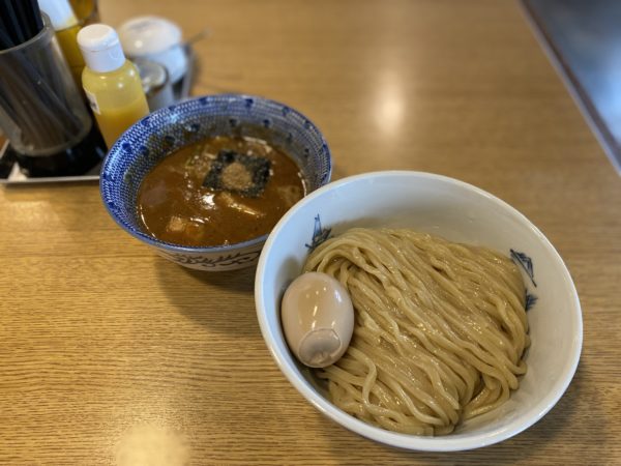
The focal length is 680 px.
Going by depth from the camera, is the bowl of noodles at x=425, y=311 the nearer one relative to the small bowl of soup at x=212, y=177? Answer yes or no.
yes
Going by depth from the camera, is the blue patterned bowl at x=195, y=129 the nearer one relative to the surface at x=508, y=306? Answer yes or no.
no
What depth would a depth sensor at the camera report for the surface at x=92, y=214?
55 centimetres
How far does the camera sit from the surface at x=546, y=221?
55 centimetres
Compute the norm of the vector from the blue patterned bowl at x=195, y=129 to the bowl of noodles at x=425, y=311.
24 centimetres
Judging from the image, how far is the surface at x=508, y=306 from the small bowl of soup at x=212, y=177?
24 centimetres
